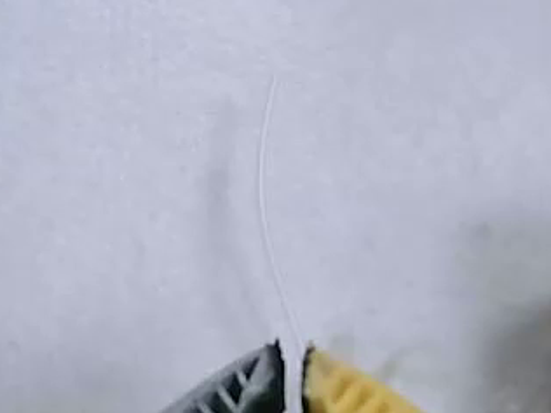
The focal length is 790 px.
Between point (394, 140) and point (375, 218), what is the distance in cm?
2.7

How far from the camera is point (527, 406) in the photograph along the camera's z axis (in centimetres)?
18.8

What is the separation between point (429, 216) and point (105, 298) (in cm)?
9.0

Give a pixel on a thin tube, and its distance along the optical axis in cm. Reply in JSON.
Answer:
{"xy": [264, 213], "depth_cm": 22.1}

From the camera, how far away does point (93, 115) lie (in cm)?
24.2

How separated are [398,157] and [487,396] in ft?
0.24

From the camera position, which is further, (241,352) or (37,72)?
(37,72)

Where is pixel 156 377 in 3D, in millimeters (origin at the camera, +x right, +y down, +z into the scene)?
(-30, 43, 198)

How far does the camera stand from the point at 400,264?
210mm

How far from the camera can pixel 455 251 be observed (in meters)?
0.21

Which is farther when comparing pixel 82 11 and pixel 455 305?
pixel 82 11

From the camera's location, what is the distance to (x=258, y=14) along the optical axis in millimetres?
259

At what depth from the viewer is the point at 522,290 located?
0.20 m

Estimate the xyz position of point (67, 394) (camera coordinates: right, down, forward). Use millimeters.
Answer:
(-51, 47, 197)

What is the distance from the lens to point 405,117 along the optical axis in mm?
235

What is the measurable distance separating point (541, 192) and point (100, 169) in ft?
0.41

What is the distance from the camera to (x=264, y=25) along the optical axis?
0.841ft
